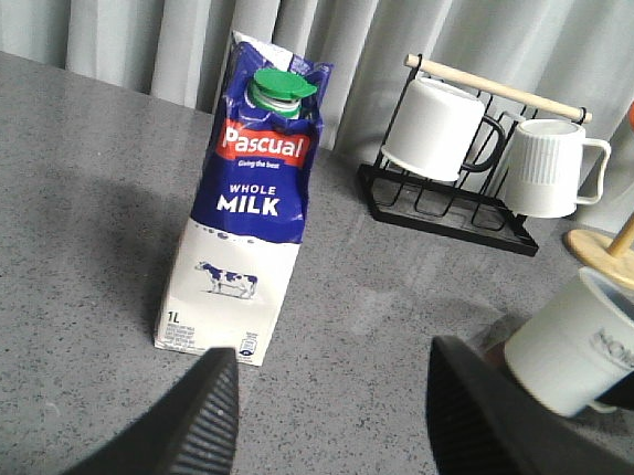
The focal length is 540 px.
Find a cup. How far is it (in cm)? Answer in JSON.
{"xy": [591, 336], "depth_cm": 40.2}
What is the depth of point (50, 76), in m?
0.663
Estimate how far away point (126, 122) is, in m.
0.631
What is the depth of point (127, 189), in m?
0.516
